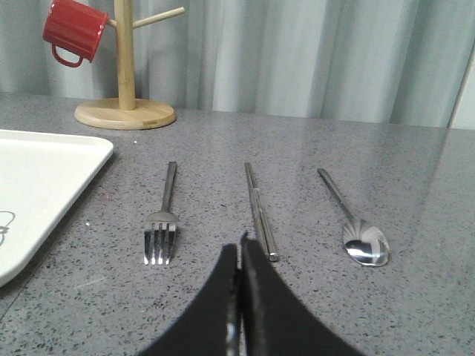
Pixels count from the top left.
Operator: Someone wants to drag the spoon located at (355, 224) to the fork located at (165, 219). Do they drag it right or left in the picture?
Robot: Left
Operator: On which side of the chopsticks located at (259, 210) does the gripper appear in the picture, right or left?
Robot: Left
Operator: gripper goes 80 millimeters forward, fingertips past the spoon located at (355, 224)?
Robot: No
